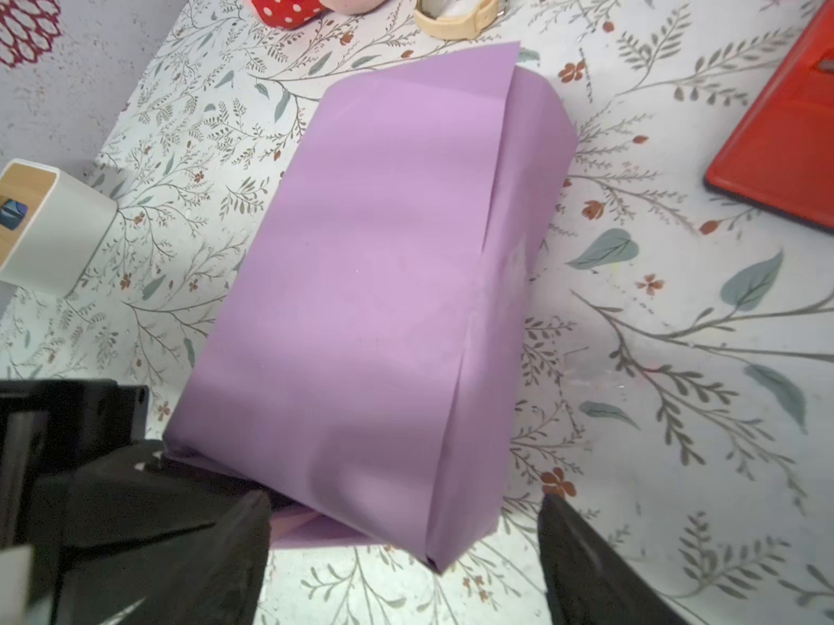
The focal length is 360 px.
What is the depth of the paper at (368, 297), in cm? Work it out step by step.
True size ≈ 20.8 cm
Endpoints: (318, 545), (417, 61)
Apparent size = √((417 - 318)² + (545 - 61)²) = 494 px
Depth = focal length · true size / apparent size = 360 · 20.8 / 494 = 15.2 cm
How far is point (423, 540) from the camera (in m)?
0.10
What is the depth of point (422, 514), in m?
0.11
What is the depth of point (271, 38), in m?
0.41
